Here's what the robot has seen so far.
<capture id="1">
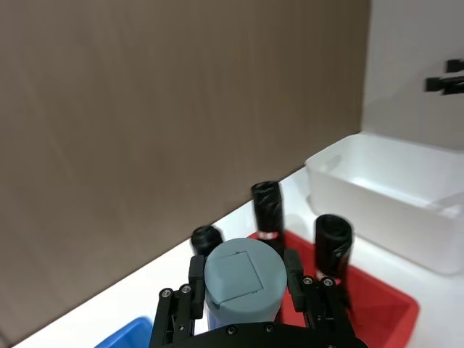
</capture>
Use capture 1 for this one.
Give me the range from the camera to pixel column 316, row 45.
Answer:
0.684 meters
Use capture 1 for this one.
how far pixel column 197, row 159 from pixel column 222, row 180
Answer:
0.087 meters
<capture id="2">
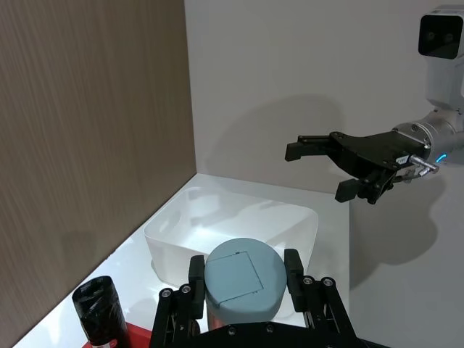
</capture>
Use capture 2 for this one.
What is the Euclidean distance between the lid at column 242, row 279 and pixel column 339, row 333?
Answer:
0.058 meters
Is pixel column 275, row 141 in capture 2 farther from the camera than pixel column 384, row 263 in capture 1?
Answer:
Yes
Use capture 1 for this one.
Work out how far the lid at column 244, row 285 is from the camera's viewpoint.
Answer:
0.168 meters
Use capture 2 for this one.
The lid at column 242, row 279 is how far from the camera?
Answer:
0.170 meters
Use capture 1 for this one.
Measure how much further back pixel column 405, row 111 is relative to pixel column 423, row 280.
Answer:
0.377 meters
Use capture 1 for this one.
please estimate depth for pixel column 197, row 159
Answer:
0.561 meters
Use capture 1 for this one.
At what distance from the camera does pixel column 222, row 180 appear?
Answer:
0.619 meters
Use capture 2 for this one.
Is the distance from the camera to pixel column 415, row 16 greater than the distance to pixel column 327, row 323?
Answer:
Yes
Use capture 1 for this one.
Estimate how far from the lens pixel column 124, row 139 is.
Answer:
0.458 meters
